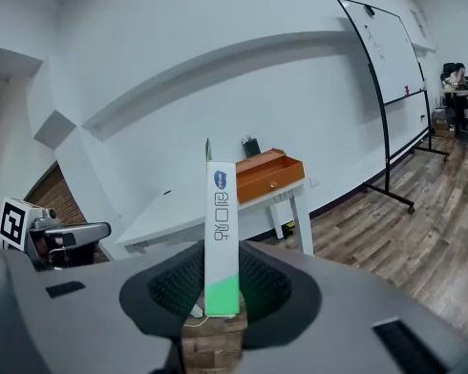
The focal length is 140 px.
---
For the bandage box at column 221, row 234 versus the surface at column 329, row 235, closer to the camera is the bandage box at column 221, row 234.
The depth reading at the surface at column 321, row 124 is 110 centimetres.
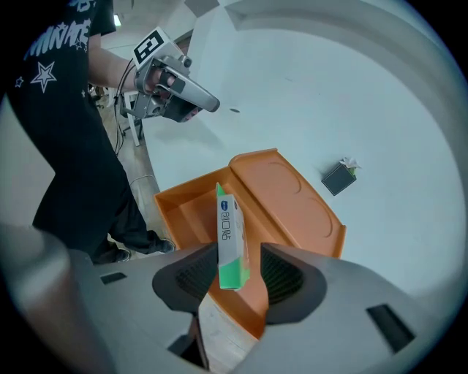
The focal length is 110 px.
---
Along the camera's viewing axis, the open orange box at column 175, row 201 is 18 centimetres out.
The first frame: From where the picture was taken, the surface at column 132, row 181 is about 103 centimetres away.
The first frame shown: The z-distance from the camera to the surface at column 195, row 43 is 63 centimetres.
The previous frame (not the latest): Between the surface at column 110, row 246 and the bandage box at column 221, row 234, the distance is 150 centimetres.
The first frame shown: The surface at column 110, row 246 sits 100 centimetres from the camera.
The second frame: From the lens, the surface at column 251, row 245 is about 19 centimetres away.
